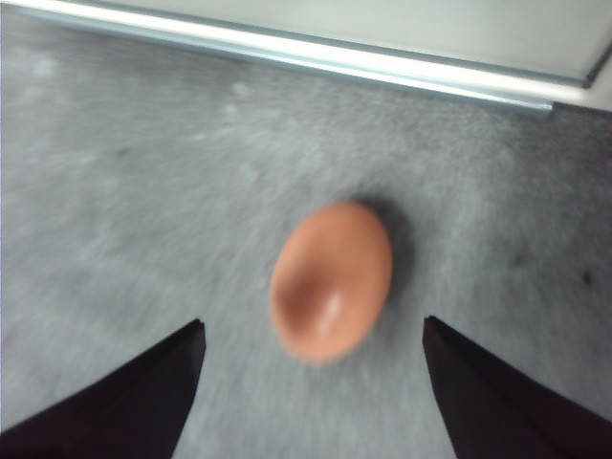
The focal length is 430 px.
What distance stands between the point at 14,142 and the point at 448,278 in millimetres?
243

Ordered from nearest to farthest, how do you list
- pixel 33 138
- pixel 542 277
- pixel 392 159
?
pixel 542 277
pixel 392 159
pixel 33 138

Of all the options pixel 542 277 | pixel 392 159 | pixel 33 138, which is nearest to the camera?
pixel 542 277

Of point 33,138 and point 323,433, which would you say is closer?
point 323,433

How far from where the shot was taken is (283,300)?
0.508 ft

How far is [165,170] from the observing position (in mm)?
216

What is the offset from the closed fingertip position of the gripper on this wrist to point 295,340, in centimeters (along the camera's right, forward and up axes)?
(-0.8, 3.0, -1.0)

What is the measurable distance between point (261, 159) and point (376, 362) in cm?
10.5

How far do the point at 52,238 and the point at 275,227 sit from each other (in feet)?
0.399

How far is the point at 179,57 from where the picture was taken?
0.750ft

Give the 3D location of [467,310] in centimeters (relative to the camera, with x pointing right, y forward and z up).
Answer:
(6.0, 17.0, -3.2)

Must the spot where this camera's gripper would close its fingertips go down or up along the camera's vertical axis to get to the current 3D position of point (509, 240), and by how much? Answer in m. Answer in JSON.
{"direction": "up", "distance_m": 0.025}

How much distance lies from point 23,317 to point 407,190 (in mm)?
200

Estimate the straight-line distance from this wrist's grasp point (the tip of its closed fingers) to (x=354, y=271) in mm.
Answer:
33

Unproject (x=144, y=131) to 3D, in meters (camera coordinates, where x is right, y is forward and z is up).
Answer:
(-0.087, 0.224, 0.050)

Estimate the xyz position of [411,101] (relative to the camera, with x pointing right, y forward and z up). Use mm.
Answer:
(44, 193, 56)

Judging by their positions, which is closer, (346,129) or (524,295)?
(524,295)

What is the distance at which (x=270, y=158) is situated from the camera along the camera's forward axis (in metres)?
0.204

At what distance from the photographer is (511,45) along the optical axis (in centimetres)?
13.5

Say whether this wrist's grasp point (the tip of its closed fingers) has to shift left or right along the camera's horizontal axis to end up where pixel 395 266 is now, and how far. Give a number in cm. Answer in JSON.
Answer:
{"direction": "right", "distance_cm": 3.3}

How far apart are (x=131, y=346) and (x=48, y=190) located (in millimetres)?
99

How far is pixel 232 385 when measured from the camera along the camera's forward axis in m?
0.186

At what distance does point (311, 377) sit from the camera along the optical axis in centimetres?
17.9

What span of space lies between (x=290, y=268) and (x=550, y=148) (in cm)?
11.5

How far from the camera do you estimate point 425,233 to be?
179 mm

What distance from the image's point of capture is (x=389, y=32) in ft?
0.497

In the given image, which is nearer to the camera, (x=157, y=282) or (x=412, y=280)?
(x=412, y=280)
